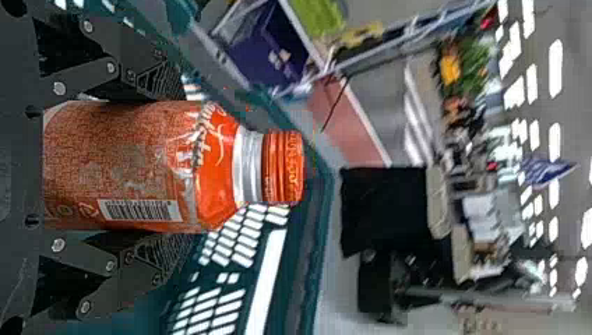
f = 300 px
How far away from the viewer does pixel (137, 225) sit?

Somewhere near 15.1 cm.

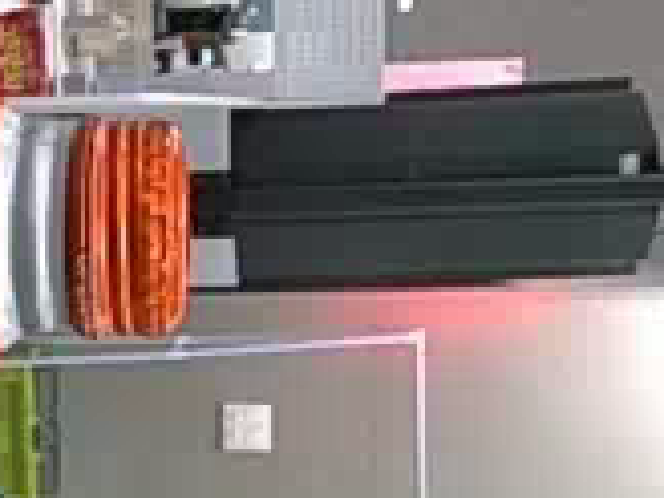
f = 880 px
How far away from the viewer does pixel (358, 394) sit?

Somewhere near 230.9 cm.

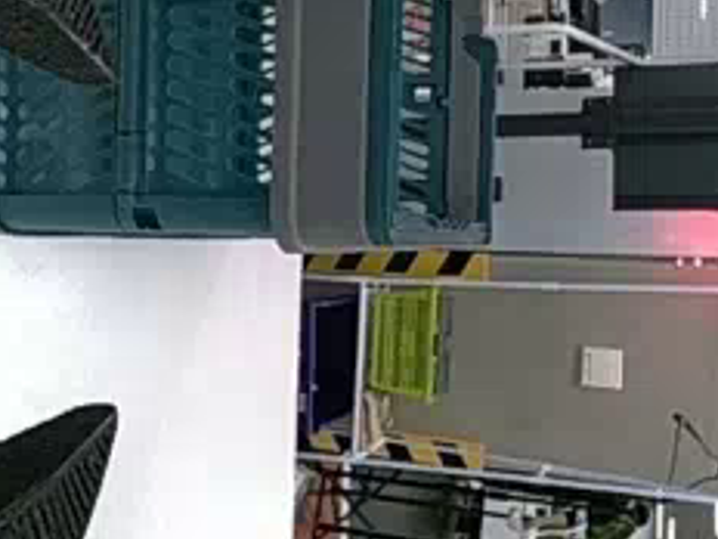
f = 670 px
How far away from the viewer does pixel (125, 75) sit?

Somewhere near 33.4 cm.

